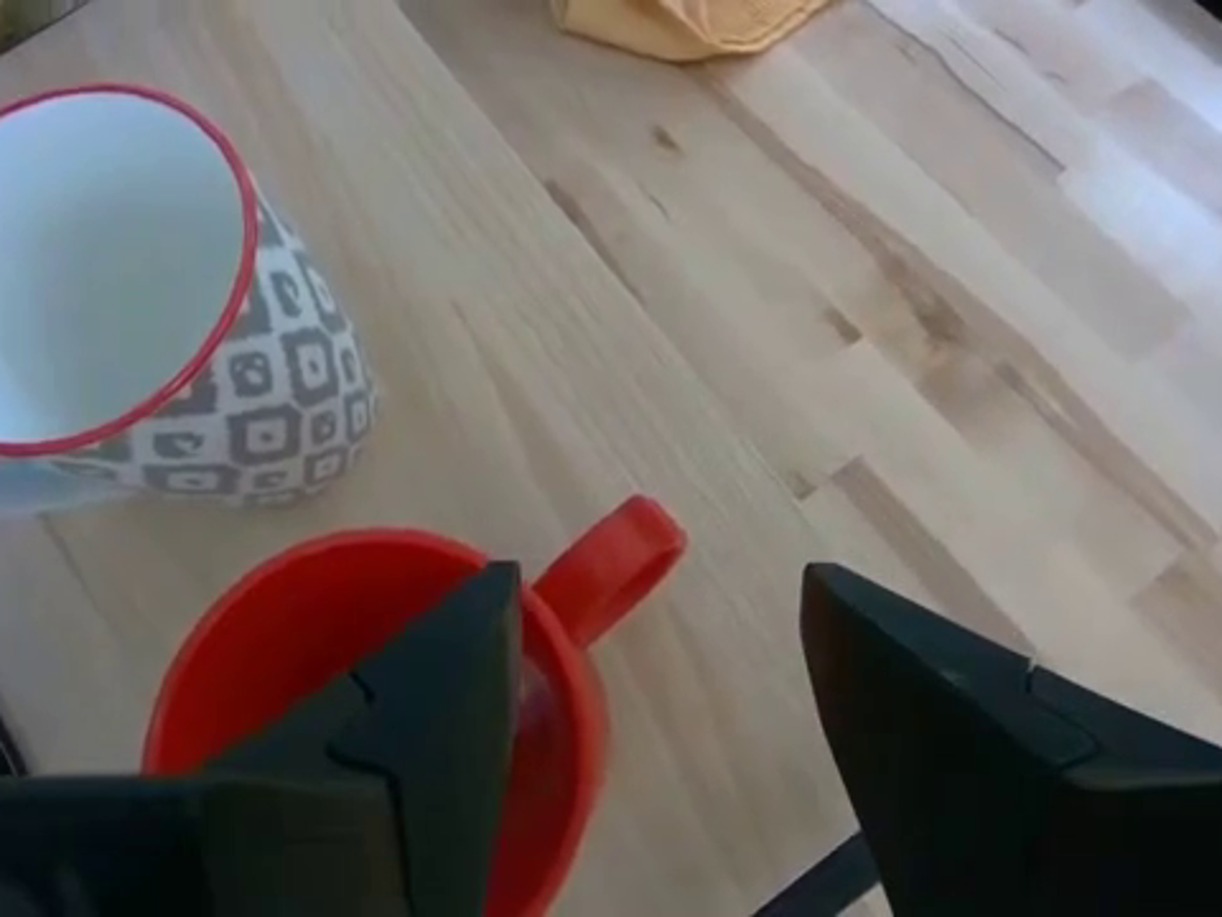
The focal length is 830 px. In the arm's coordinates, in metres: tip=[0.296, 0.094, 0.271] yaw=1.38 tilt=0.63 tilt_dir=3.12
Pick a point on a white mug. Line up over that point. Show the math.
White mug: at (108, 329)
Spot straight below the gripper: (699, 640)
Offset right in the image: about -0.126 m
Offset up in the image: about 0.061 m
Image right, in the arm's axes = (cos(yaw), sin(yaw)) = (cos(1.38), sin(1.38)) = (0.190, 0.982)
Image up, in the arm's axes = (-sin(yaw), cos(yaw)) = (-0.982, 0.190)
Move = offset right * image right + offset up * image up = -0.126 * (0.190, 0.982) + 0.061 * (-0.982, 0.190) = (-0.084, -0.112) m
Target = tip + move = (0.296, 0.094) + (-0.084, -0.112) = (0.212, -0.018) m
Length of the move = sqrt((-0.084)^2 + (-0.112)^2) = 0.140 m
Lined up before moving (within 0.02 m)? 0.140 >= 0.02, so no
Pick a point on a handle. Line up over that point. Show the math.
Handle: at (617, 561)
Spot straight below the gripper: (699, 640)
Offset right in the image: about -0.017 m
Offset up in the image: about 0.012 m
Image right, in the arm's axes = (cos(yaw), sin(yaw)) = (cos(1.38), sin(1.38)) = (0.190, 0.982)
Image up, in the arm's axes = (-sin(yaw), cos(yaw)) = (-0.982, 0.190)
Move = offset right * image right + offset up * image up = -0.017 * (0.190, 0.982) + 0.012 * (-0.982, 0.190) = (-0.015, -0.014) m
Target = tip + move = (0.296, 0.094) + (-0.015, -0.014) = (0.281, 0.080) m
Length of the move = sqrt((-0.015)^2 + (-0.014)^2) = 0.021 m
Lined up before moving (within 0.02 m)? 0.021 >= 0.02, so no
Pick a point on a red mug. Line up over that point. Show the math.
Red mug: at (334, 597)
Spot straight below the gripper: (699, 640)
Offset right in the image: about -0.080 m
Offset up in the image: about 0.006 m
Image right, in the arm's axes = (cos(yaw), sin(yaw)) = (cos(1.38), sin(1.38)) = (0.190, 0.982)
Image up, in the arm's axes = (-sin(yaw), cos(yaw)) = (-0.982, 0.190)
Move = offset right * image right + offset up * image up = -0.080 * (0.190, 0.982) + 0.006 * (-0.982, 0.190) = (-0.021, -0.077) m
Target = tip + move = (0.296, 0.094) + (-0.021, -0.077) = (0.275, 0.017) m
Length of the move = sqrt((-0.021)^2 + (-0.077)^2) = 0.080 m
Lined up before moving (within 0.02 m)? 0.080 >= 0.02, so no
